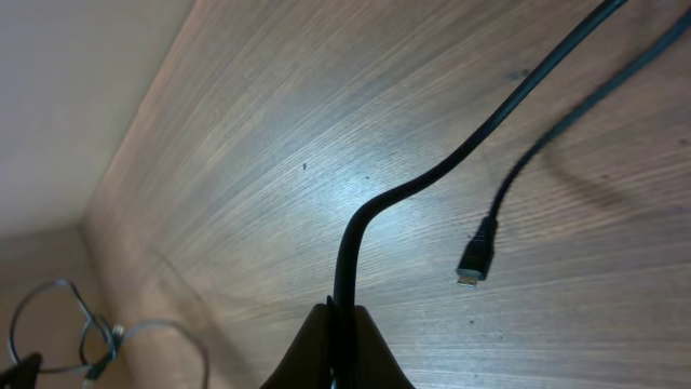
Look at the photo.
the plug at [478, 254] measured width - 1.9 centimeters
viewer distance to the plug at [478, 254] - 25.6 centimeters
